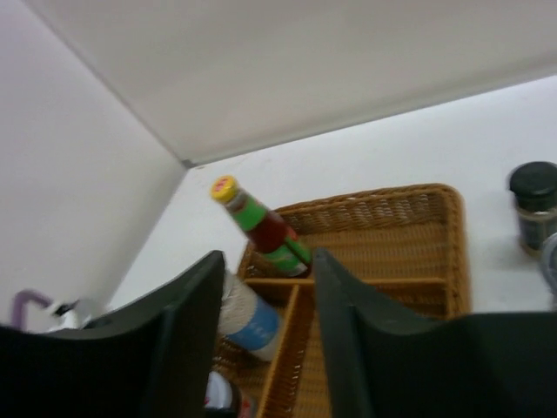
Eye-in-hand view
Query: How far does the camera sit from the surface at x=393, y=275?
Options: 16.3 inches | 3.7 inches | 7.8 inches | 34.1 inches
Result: 16.3 inches
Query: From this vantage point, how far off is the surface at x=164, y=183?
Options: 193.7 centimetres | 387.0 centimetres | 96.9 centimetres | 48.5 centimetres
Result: 96.9 centimetres
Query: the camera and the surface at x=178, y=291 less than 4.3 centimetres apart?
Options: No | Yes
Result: No
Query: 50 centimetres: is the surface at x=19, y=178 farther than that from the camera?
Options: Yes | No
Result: Yes
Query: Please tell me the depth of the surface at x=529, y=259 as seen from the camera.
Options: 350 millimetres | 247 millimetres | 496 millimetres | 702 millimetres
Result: 350 millimetres
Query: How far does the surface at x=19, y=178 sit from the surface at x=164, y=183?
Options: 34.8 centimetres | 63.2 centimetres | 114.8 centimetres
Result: 34.8 centimetres
